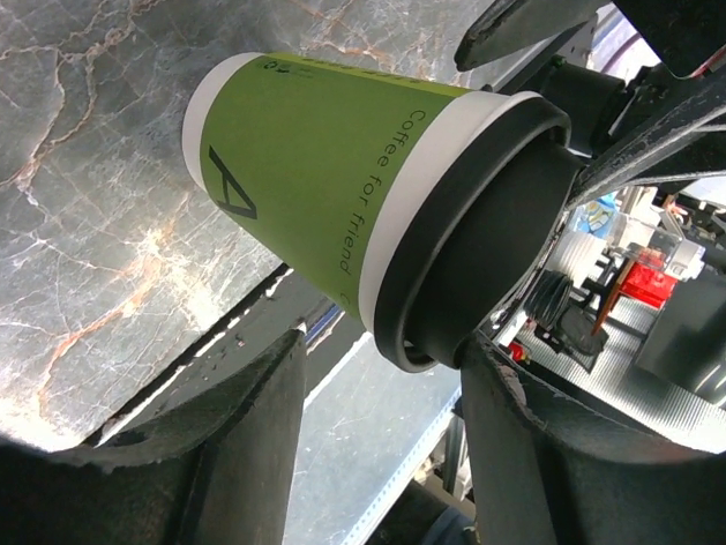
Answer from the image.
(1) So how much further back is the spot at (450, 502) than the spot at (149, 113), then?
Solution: 979 millimetres
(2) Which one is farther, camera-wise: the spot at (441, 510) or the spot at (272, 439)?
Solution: the spot at (441, 510)
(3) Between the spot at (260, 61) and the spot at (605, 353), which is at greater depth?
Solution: the spot at (605, 353)
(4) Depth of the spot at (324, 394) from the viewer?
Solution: 370 millimetres
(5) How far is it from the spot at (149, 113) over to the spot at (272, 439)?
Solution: 122 millimetres
